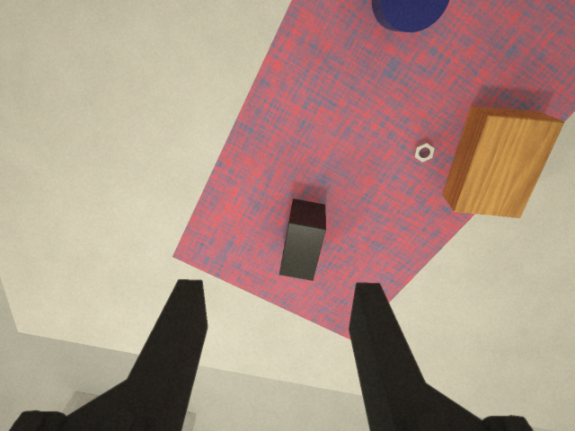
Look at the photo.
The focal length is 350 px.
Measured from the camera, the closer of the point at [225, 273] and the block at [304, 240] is the block at [304, 240].
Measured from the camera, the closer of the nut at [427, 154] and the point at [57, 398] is the nut at [427, 154].
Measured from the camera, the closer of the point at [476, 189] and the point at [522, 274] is the point at [476, 189].
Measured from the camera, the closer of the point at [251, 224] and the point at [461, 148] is the point at [461, 148].
